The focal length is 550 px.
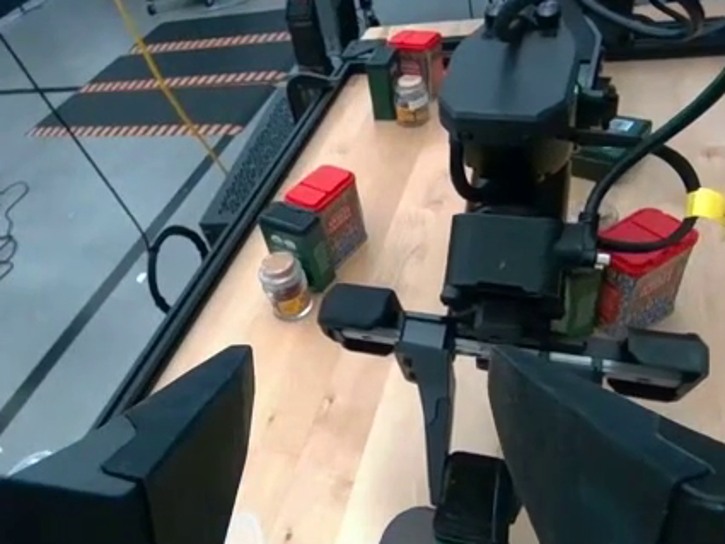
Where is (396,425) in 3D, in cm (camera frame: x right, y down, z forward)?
(2.5, 11.8, 42.5)

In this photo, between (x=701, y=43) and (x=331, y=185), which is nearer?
(x=331, y=185)

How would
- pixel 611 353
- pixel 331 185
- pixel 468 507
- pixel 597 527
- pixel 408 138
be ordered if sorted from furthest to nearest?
pixel 408 138 > pixel 331 185 > pixel 611 353 > pixel 468 507 > pixel 597 527

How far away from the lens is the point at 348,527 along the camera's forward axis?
14.71 inches

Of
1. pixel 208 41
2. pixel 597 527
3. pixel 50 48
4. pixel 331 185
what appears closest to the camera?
pixel 597 527

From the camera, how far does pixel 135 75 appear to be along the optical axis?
3.416 m

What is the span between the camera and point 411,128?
2.423 feet

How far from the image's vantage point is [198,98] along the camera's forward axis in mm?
2993

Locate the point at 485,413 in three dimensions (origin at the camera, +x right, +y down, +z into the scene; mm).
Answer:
(91, 107, 422)

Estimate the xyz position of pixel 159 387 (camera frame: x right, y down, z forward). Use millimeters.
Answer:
(-185, 106, 489)

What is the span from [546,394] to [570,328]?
0.379 metres

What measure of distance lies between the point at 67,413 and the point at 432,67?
142.9 centimetres

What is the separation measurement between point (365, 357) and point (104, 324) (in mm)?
1591

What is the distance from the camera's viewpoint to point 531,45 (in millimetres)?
260

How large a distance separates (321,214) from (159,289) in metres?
1.282

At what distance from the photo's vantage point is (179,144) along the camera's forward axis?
2.656 meters

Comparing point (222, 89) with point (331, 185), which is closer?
point (331, 185)

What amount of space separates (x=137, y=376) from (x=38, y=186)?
8.550 feet

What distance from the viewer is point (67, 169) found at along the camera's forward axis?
2.686 meters

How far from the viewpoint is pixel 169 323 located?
1.724 ft

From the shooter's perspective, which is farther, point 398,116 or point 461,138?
point 398,116

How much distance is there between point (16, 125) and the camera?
10.511ft

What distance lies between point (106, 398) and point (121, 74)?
266.1 cm
